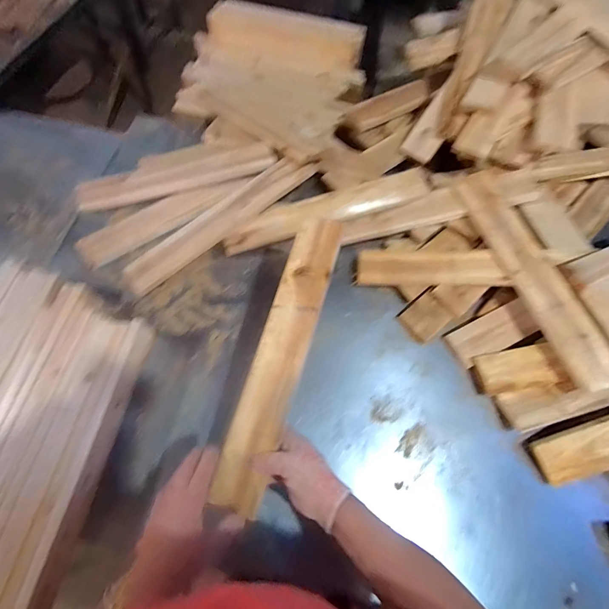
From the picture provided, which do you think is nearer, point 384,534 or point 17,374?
point 384,534

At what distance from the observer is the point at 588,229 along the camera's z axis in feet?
2.641

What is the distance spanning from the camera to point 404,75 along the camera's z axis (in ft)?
3.761

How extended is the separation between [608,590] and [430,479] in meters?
0.342

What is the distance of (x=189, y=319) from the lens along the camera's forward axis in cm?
71.0

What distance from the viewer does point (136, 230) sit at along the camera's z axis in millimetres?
776

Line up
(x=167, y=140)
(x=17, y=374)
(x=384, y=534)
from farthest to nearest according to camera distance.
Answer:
1. (x=167, y=140)
2. (x=17, y=374)
3. (x=384, y=534)

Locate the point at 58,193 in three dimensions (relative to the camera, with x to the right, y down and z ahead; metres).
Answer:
(-0.631, -0.286, 0.835)

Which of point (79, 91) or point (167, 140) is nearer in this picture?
point (167, 140)

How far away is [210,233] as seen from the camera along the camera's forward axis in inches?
30.23

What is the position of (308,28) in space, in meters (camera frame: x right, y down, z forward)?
(0.015, -0.953, 1.124)

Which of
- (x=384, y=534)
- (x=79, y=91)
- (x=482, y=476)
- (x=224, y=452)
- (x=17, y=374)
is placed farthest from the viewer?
(x=79, y=91)

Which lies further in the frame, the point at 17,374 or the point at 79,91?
the point at 79,91

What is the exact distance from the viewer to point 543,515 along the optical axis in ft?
2.034

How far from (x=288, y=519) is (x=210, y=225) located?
63.3cm

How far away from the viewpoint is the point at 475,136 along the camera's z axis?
2.577 ft

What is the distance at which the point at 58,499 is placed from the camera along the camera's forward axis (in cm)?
49.2

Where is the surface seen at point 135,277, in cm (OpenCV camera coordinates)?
(-37.8, -5.9, 72.5)

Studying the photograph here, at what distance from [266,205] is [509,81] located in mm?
638

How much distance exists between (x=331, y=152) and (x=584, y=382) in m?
0.752

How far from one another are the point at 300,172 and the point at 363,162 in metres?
0.183

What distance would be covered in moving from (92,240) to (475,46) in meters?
1.073

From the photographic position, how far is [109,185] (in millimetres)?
824
